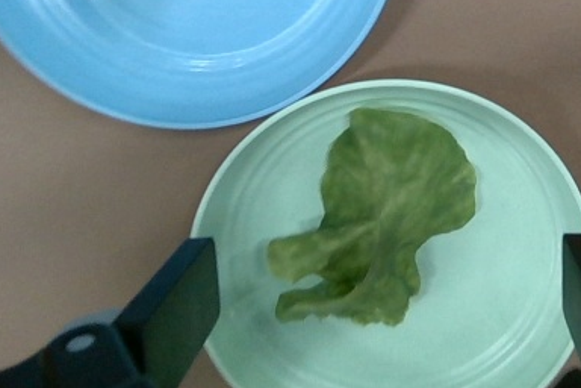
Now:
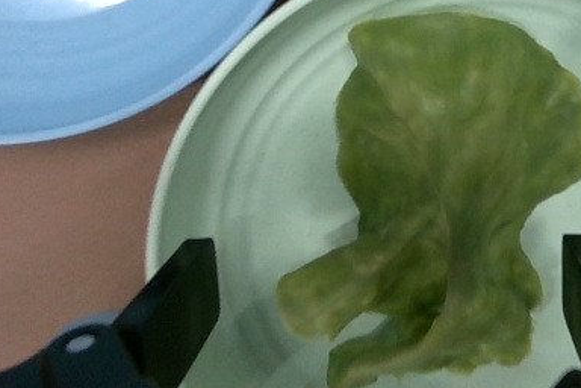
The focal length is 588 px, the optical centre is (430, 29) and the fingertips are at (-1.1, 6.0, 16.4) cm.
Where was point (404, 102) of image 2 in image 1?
[372, 161]
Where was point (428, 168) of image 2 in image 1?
[376, 202]
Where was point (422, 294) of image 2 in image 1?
[350, 272]
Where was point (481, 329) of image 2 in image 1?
[380, 298]
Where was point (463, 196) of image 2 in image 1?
[391, 222]
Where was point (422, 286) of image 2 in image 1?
[351, 267]
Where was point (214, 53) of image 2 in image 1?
[274, 106]
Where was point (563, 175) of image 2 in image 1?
[450, 224]
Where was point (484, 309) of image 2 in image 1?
[384, 288]
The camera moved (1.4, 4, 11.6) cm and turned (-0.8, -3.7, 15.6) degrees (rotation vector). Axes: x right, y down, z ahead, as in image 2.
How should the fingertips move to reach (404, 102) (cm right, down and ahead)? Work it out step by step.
Match in image 1: (372, 161)
Lens distortion: small
Corrected for the turn = (372, 161) rotated by (0.8, 3.7, -15.6) degrees = (446, 158)
Shift in y = 158 - 102 = 56 px
Pixels from centre = 158 - 29 = 129 px
Depth = (focal length * move down - pixels from centre * move ahead) / shift = (588 * 4 - 129 * 11.6) / 56 = (2352 - 1496.4) / 56 = 855.6 / 56 = 15.3 cm
Right of the camera = (x - centre x) * depth / focal length = (404 - 430) * 15.3 / 588 = -0.7 cm
Down from the camera = (y - centre y) * depth / focal length = (102 - 29) * 15.3 / 588 = 1.9 cm
Offset = (right, down, depth) - fingertips = (-0.7, 1.9, 15.3) - (-1.1, 6.0, 16.4) = (0.4, -4.1, -1.1) cm
Would closing now pinch that exact spot? no
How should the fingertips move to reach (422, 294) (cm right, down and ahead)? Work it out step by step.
Match in image 1: (350, 272)
Lens distortion: small
Corrected for the turn = (350, 272) rotated by (0.8, 3.7, -15.6) degrees = (455, 269)
Shift in x = 455 - 422 = 33 px
Pixels from centre = 455 - 430 = 25 px
Depth = (focal length * move right - pixels from centre * move ahead) / shift = (588 * 1.4 - 25 * 11.6) / 33 = (823.2 - 290) / 33 = 533.2 / 33 = 16.2 cm
Right of the camera = (x - centre x) * depth / focal length = (422 - 430) * 16.2 / 588 = -0.2 cm
Down from the camera = (y - centre y) * depth / focal length = (294 - 29) * 16.2 / 588 = 7.3 cm
Offset = (right, down, depth) - fingertips = (-0.2, 7.3, 16.2) - (-1.1, 6.0, 16.4) = (0.9, 1.3, -0.2) cm
Would closing now pinch that exact spot? maybe
